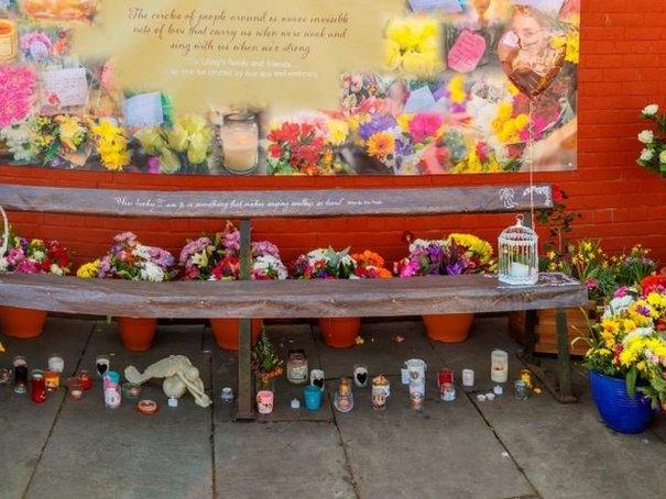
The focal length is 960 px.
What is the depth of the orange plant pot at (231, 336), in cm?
599.2
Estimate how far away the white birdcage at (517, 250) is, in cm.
527.7
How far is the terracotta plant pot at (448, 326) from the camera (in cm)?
621.9
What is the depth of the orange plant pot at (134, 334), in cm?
605.1
